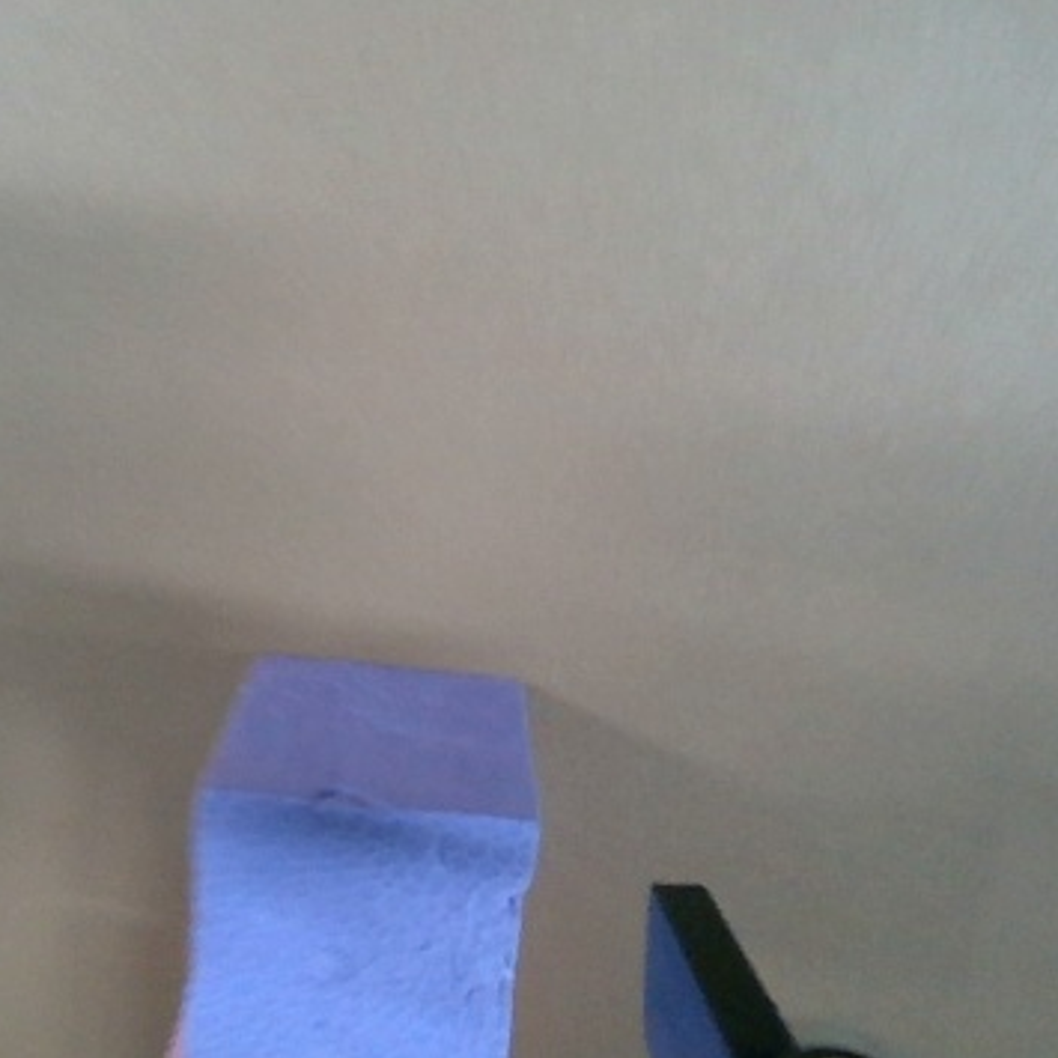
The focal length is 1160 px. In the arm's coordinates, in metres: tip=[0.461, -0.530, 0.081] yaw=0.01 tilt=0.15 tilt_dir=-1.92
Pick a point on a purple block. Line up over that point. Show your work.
Purple block: pixel (365, 886)
Where the gripper would land: (323, 869)
Gap right in the picture: about 0.006 m
Gap up in the picture: about -0.003 m
Picture right, in the arm's axes = (cos(yaw), sin(yaw)) = (cos(0.01), sin(0.01)) = (1.000, 0.010)
Picture up, in the arm's axes = (-sin(yaw), cos(yaw)) = (-0.010, 1.000)
Move = gap right * picture right + gap up * picture up = 0.006 * (1.000, 0.010) + (-0.003) * (-0.010, 1.000) = (0.006, -0.003) m
New position = tip + move = (0.461, -0.530) + (0.006, -0.003) = (0.467, -0.533) m
Distance to move = sqrt(0.006^2 + (-0.003)^2) = 0.007 m
Lined up to begin with (within 0.02 m)? 0.007 < 0.02, so yes
